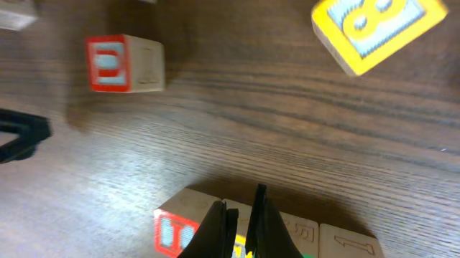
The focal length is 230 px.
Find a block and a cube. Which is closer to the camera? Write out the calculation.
Block: at (125, 56), depth ≈ 12.3 cm
Cube: at (18, 13), depth ≈ 17.2 cm
Depths: 12.3 < 17.2
Closer: block
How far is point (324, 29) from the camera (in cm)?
8.7
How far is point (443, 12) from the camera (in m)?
0.07
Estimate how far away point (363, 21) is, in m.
0.08
